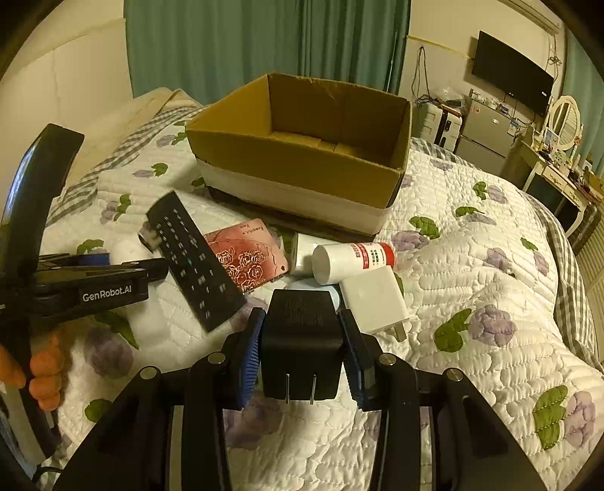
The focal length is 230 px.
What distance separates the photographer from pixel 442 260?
20.1 cm

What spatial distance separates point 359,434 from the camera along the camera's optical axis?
0.12 metres

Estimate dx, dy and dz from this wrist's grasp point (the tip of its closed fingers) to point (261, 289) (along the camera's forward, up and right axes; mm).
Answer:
(86, 3, -38)

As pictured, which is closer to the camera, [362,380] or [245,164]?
[362,380]

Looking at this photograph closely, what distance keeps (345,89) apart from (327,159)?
177 mm

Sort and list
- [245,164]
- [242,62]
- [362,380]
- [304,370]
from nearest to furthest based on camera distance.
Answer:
1. [362,380]
2. [304,370]
3. [245,164]
4. [242,62]

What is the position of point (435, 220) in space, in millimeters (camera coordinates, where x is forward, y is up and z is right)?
(266, 43, 174)

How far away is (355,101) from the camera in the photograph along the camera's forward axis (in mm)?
267

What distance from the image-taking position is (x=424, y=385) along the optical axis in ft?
0.21

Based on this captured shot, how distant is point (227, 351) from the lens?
0.264ft

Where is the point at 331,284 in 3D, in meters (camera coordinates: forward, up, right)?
(0.203, -0.028, 0.026)

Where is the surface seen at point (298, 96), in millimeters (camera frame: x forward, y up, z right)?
(288, 232, -5)

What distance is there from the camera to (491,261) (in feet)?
0.62

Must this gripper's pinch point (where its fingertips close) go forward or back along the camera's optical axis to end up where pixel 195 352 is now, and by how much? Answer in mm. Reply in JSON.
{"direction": "forward", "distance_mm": 32}

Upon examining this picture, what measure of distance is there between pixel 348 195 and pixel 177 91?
2.521 ft

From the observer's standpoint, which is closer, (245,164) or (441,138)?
(245,164)

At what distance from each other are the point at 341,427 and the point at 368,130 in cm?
35.5

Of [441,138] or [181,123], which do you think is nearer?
[181,123]

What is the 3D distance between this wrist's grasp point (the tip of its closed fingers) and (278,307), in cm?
2.1

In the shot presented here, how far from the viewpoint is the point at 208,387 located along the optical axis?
2.34 inches

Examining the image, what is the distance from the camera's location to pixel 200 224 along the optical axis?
22.4cm

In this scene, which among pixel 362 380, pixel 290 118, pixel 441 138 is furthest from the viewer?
pixel 441 138

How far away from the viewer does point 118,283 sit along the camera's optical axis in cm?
9.7

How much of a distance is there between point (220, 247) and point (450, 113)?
5.418 feet

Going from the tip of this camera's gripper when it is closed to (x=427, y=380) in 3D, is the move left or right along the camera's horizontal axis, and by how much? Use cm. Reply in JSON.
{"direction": "right", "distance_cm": 4.4}

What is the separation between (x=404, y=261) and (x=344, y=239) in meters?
0.07

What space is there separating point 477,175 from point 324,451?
1.497 feet
